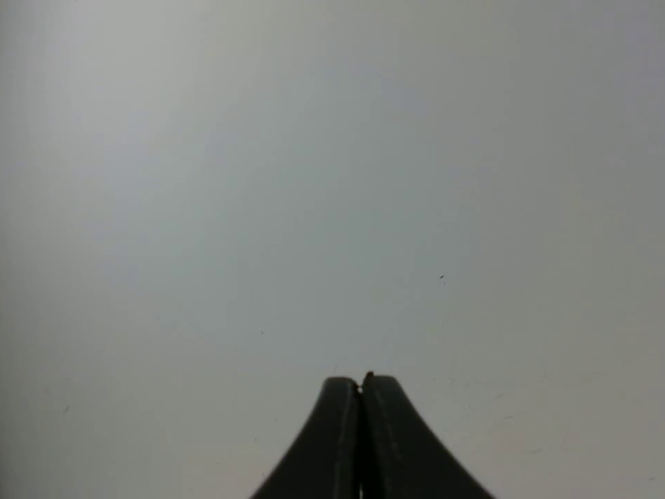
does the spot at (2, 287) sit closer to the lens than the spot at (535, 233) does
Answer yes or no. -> no
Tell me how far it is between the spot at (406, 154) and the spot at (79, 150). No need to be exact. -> distance from the spot at (406, 154) to the spot at (79, 150) is roughly 48 cm
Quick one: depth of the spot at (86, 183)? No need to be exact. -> Measured from the camera, the spot at (86, 183) is 88 cm away.
